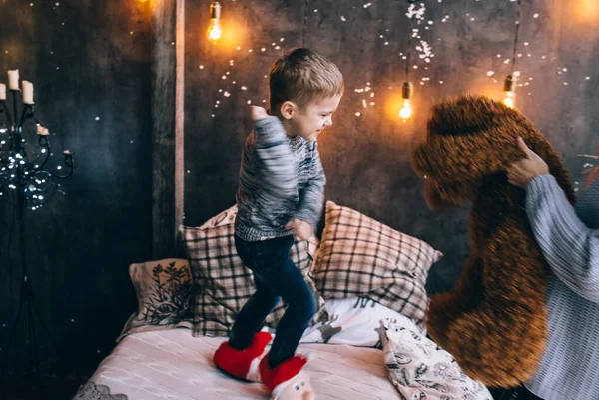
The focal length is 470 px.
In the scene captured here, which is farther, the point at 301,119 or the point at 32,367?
the point at 32,367

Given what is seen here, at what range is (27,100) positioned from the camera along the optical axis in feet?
7.38

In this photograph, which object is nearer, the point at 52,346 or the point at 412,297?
the point at 412,297

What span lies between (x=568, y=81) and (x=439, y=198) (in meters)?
1.81

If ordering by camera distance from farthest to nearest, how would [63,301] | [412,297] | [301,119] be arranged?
[63,301] → [412,297] → [301,119]

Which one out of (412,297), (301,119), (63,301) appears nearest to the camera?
(301,119)

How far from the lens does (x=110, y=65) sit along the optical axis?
102 inches

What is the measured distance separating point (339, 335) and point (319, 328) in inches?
3.8

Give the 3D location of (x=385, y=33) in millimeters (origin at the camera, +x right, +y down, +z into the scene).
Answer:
(463, -891, 2496)

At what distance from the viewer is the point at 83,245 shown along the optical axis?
2.74m

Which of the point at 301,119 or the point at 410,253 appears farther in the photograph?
the point at 410,253

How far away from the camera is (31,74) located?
8.56 ft

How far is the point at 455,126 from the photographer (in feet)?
3.70

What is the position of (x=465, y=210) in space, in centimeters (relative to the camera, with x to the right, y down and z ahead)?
(93, 6, 262)

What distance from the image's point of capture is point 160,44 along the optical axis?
242cm

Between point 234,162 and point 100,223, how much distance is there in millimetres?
867

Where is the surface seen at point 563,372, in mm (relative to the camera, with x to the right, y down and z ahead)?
(622, 406, 1098)

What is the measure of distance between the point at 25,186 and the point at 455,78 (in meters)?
2.38

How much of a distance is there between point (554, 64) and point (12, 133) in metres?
2.96

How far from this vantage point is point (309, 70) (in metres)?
1.28

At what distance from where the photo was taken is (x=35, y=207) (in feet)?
8.82

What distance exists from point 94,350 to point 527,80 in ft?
9.55

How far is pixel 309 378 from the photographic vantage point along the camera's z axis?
1743mm
